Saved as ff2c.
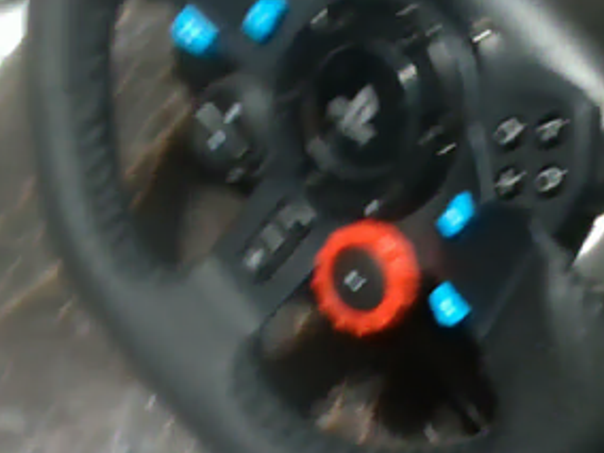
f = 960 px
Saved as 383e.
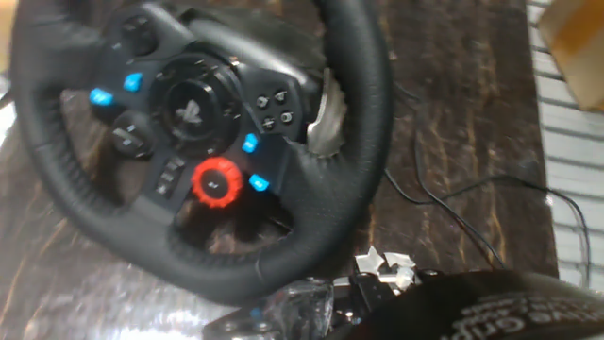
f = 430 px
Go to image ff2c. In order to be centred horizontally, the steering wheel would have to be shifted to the left.
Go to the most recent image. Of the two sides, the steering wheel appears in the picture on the left.
